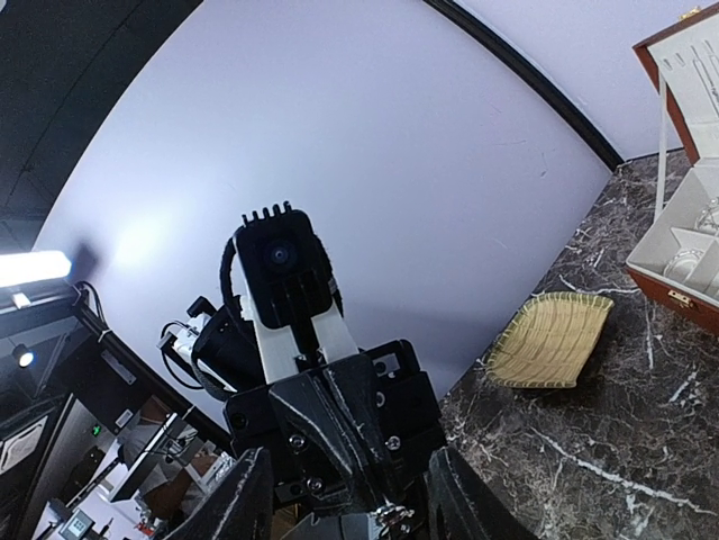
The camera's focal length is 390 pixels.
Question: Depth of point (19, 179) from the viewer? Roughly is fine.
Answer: Roughly 2100mm from the viewpoint.

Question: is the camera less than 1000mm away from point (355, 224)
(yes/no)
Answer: Yes.

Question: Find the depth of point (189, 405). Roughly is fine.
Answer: The depth is 751mm.

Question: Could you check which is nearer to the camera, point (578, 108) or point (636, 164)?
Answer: Pretty sure it's point (636, 164).

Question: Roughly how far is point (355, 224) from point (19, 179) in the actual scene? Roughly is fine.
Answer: I'd say 2904mm.

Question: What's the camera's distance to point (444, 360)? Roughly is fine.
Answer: Roughly 744mm.

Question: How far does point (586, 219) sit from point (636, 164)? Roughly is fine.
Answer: Best guess: 154mm.

